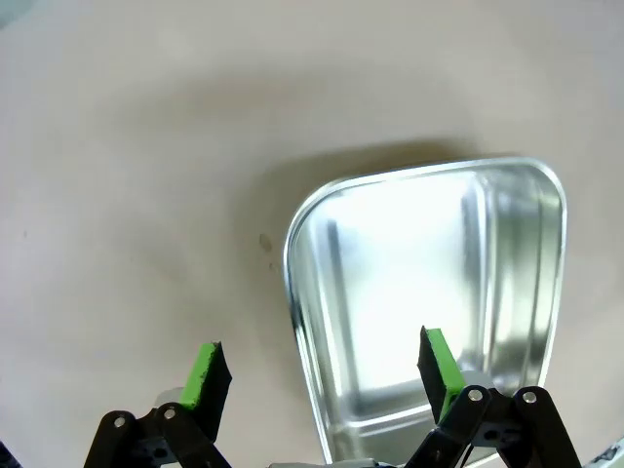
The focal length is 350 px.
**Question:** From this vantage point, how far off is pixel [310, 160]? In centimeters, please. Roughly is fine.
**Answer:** Around 17 cm.

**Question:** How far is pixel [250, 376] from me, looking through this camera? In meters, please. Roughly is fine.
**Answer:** Around 0.20 m.

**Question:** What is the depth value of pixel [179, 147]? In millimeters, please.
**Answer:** Around 158 mm.

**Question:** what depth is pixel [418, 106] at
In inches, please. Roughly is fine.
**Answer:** Around 7 in.

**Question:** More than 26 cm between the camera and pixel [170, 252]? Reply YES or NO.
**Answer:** NO.

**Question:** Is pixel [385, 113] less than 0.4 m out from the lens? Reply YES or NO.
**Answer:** YES.

